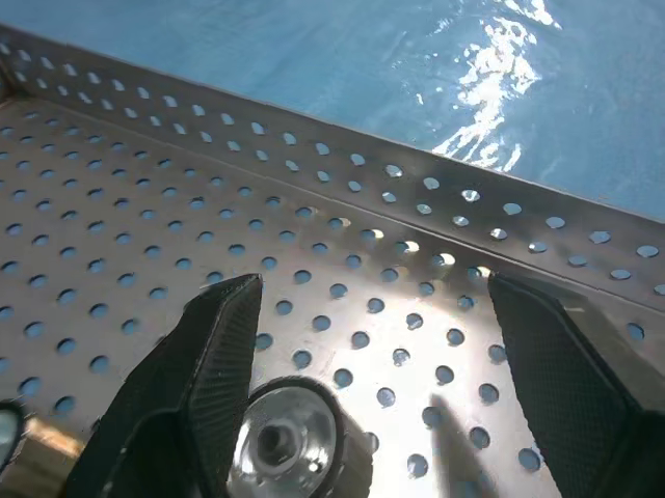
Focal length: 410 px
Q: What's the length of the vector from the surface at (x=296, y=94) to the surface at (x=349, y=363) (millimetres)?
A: Estimated: 160 millimetres.
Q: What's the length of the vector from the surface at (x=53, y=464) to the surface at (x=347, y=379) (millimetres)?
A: Estimated: 83 millimetres.
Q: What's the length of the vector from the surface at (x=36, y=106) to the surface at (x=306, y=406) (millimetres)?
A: Estimated: 225 millimetres.
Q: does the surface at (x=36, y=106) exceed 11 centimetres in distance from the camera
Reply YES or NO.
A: YES
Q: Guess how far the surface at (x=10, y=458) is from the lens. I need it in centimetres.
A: Estimated at 9.3 centimetres.
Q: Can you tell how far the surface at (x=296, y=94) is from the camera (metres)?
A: 0.231 metres.
